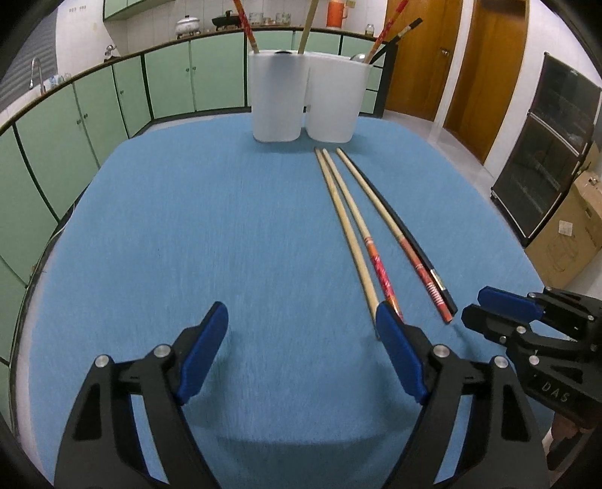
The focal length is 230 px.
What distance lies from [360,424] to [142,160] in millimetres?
381

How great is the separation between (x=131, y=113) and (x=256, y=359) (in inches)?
84.28

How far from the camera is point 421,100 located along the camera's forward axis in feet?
6.768

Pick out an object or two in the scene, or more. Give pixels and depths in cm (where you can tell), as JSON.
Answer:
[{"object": "blue mat", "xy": [188, 233], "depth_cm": 17.8}, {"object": "cardboard box", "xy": [564, 240]}, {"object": "dark cabinet", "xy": [546, 161]}]

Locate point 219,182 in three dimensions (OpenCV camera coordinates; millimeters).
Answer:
(-86, -67, 224)

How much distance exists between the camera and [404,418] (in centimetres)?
9.9

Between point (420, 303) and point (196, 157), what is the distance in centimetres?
29.1

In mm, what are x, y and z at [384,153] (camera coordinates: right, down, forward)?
(117, -133, 296)

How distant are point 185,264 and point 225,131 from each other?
0.794ft

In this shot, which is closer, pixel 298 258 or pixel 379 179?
pixel 298 258

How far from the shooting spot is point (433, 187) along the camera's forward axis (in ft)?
0.837

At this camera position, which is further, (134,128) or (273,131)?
(134,128)

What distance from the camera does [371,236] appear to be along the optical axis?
7.21 inches

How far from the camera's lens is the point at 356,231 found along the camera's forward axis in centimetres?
19.2

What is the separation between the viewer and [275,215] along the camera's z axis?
19.7 centimetres

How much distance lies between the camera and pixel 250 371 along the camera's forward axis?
116 mm

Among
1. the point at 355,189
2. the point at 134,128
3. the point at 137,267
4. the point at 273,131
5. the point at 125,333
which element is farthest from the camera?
the point at 134,128

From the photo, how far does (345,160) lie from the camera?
261 mm
